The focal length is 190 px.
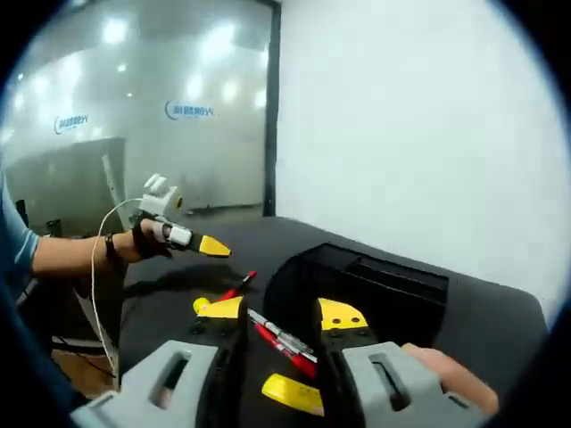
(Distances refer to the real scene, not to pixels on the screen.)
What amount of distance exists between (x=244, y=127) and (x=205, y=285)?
0.784 meters

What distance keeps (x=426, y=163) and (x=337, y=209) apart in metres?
0.362

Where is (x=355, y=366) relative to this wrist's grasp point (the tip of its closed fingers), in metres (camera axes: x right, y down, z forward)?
(0.014, -0.002, -0.081)

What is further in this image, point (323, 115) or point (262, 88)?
point (262, 88)

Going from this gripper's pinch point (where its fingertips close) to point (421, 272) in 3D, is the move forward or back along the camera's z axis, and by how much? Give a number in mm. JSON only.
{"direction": "forward", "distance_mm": 70}

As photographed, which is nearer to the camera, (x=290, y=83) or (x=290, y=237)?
(x=290, y=237)

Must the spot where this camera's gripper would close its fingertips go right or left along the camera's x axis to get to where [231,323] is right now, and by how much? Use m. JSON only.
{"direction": "left", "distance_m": 0.035}

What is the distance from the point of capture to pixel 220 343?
5.8 centimetres

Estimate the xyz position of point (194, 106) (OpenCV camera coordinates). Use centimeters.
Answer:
(-41.1, -49.2, 70.1)

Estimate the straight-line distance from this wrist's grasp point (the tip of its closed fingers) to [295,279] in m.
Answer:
0.143

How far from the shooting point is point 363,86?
50.1cm

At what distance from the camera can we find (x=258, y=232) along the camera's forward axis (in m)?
0.705

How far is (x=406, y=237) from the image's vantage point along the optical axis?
1.551 feet

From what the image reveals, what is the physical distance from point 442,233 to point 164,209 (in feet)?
2.084

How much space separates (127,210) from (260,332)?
0.807m

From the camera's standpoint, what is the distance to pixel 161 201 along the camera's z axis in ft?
0.869

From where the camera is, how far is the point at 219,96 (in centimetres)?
75.3

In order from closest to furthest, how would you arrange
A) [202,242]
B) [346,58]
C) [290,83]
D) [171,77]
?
[202,242] < [346,58] < [171,77] < [290,83]

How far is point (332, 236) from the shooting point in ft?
2.185

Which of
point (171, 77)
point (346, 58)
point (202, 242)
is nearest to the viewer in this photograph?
point (202, 242)

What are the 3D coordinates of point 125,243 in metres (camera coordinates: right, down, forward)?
(-0.264, 0.051, 0.229)

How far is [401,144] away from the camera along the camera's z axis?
0.451 meters

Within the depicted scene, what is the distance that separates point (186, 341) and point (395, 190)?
1.913 feet

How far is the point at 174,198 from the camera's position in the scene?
0.286m

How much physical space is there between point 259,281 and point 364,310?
0.745ft

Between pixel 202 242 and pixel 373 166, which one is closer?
pixel 202 242

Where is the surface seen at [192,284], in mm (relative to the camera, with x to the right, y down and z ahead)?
(-182, 143, 325)
